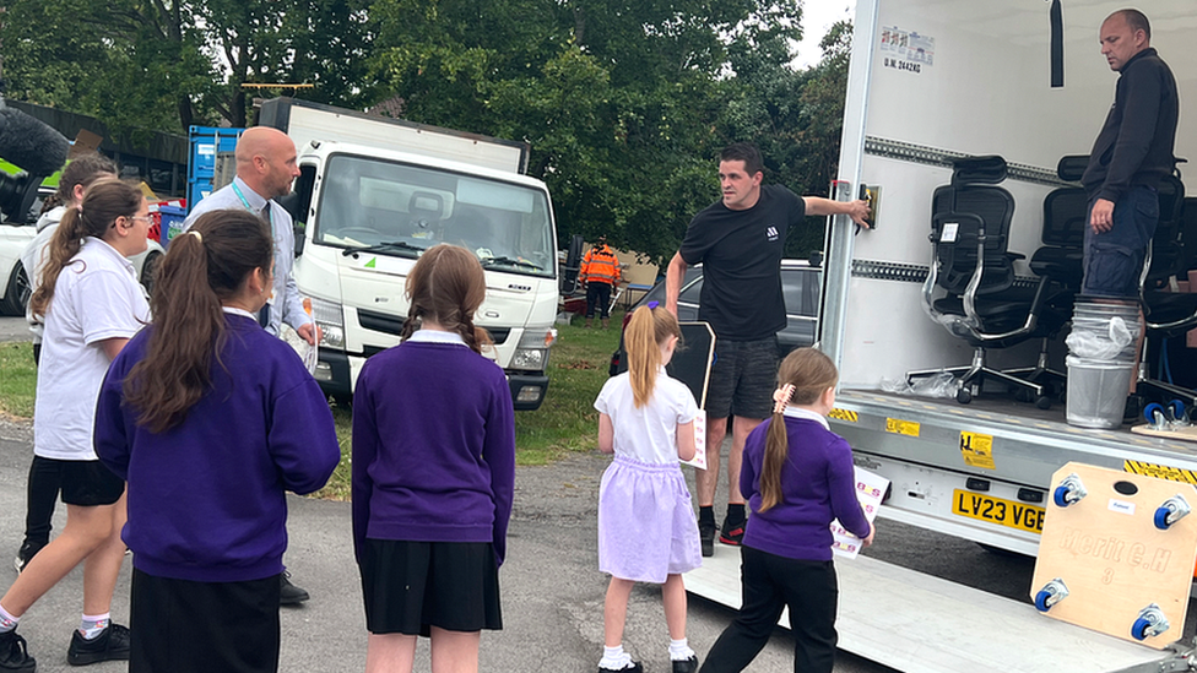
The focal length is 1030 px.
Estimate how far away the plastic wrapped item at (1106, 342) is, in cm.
494.5
